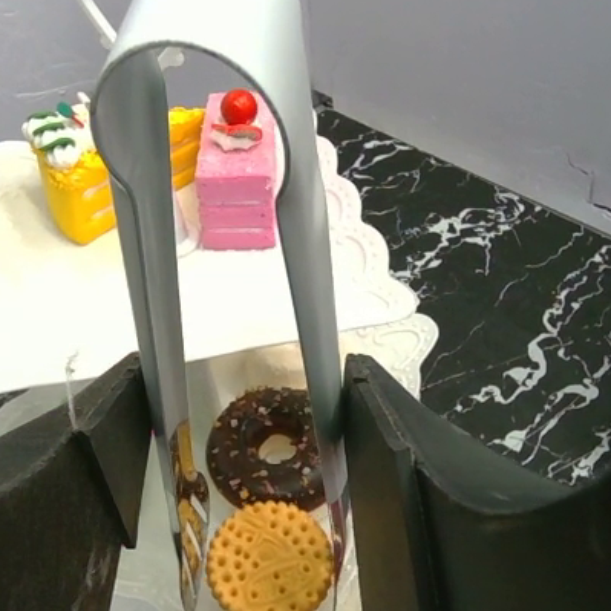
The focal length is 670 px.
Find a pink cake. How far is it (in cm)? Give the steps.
Location: (233, 172)
Edges: (236, 118), (236, 248)
Size in the image = 248 − 118 = 130 px
Actual size ≈ 4.8 cm
Distance from the camera = focal length × actual size ÷ size in the image = 670 × 4.8 ÷ 130 = 24.7 cm
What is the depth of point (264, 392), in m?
0.319
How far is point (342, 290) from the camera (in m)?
0.222
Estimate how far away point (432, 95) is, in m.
0.729
